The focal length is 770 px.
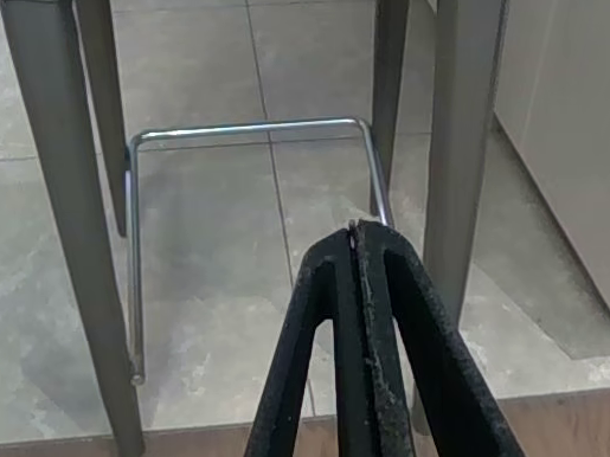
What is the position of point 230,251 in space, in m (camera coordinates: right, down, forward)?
(-0.116, 0.036, 1.169)

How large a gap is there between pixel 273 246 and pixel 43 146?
1.914 ft

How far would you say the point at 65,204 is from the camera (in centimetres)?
65.8

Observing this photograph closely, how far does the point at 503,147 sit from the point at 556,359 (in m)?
0.51

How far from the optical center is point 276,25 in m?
1.80

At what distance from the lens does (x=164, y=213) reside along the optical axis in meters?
1.24

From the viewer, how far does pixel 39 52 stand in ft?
1.92

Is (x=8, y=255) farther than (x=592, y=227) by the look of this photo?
Yes

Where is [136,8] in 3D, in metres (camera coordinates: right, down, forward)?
(-0.406, -0.524, 1.860)

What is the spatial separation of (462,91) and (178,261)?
62.7 centimetres

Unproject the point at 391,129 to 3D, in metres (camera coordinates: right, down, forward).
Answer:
(0.125, -0.144, 1.140)

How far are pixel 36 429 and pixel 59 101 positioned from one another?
47.8 cm

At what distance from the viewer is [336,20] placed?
1.81 m

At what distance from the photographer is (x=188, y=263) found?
1.15m

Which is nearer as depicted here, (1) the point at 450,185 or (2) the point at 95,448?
(1) the point at 450,185

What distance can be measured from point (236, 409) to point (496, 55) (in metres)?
0.54

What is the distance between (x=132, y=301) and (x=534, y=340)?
545 mm

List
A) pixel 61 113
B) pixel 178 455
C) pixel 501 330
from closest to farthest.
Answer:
pixel 61 113 < pixel 178 455 < pixel 501 330

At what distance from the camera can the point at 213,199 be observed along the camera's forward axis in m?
1.27

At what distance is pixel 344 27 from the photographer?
178.8cm

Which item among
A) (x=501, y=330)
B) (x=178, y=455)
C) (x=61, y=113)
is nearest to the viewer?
(x=61, y=113)

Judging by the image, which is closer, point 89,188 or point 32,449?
point 89,188

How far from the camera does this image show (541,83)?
43.65 inches
